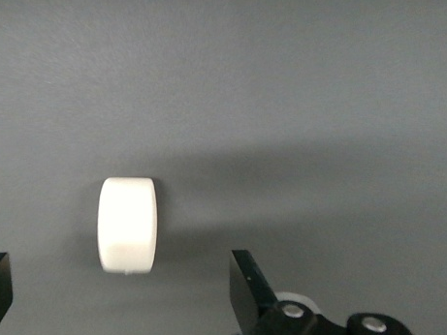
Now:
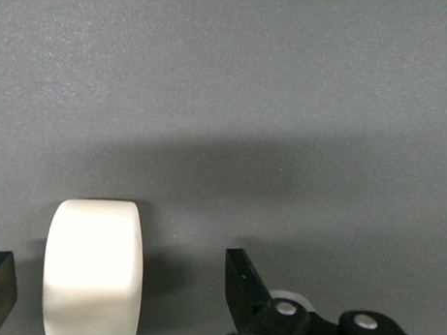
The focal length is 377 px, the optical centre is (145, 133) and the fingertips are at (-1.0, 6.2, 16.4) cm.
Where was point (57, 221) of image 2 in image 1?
[104, 193]
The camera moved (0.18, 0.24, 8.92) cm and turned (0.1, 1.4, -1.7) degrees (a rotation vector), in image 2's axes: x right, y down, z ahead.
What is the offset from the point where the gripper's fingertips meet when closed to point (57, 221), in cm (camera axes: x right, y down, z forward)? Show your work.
Same point in image 1: (104, 193)
Lens distortion: small
Without the rotation = (104, 193) rotated by (-0.1, -1.4, 1.7) degrees = (93, 192)
Parallax in x = 93 - 57 = 36 px
Pixels from centre = 93 - 145 = -52 px
Depth = (focal length × move right - pixels from centre × move ahead) / parallax = (377 × 0.18 - (-52) × 8.92) / 36 = (67.86 - (-463.84)) / 36 = 531.7 / 36 = 14.8 cm
Right of the camera = (x - centre x) × depth / focal length = (57 - 145) × 14.8 / 377 = -3.5 cm
Down from the camera = (y - centre y) × depth / focal length = (221 - 133) × 14.8 / 377 = 3.5 cm
From the fingertips = (right, down, depth) - fingertips = (-3.5, 3.5, 14.8) - (-1.0, 6.2, 16.4) = (-2.5, -2.7, -1.6) cm
Would closing now pinch that exact spot? no
